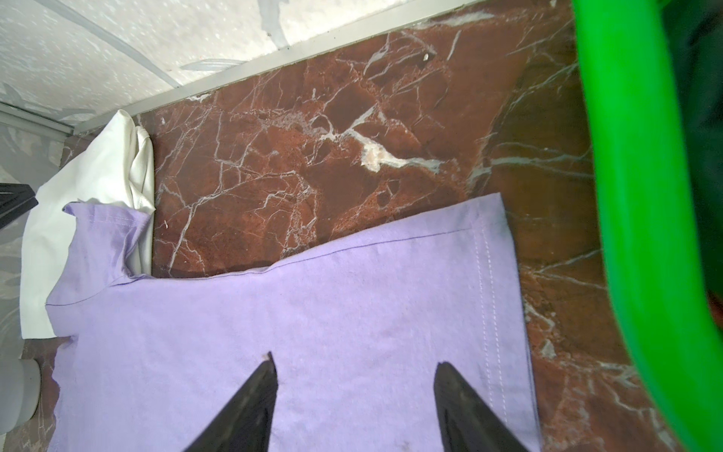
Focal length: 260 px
Relative to my gripper, is the cloth at (400, 298) on the left or the right? Use a full sentence.
To bring the tool in line with the cloth at (400, 298), nudge it right.

Distance of the cloth at (400, 298) from the lens? Use a full sentence.
In this image, the depth of the cloth at (400, 298) is roughly 182 millimeters.

